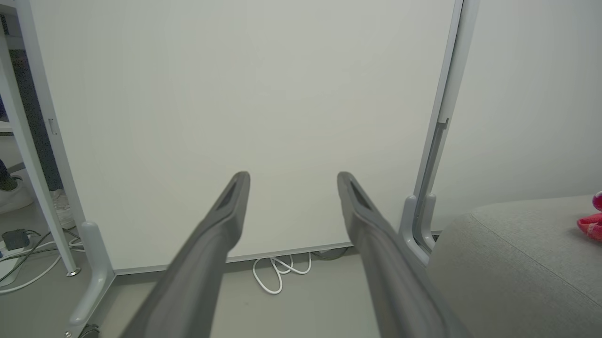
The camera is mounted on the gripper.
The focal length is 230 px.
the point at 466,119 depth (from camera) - 73 centimeters
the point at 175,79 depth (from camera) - 52 centimeters
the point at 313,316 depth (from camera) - 63 centimeters
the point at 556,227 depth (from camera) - 42 centimeters
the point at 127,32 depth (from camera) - 47 centimeters
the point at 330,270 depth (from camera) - 78 centimeters
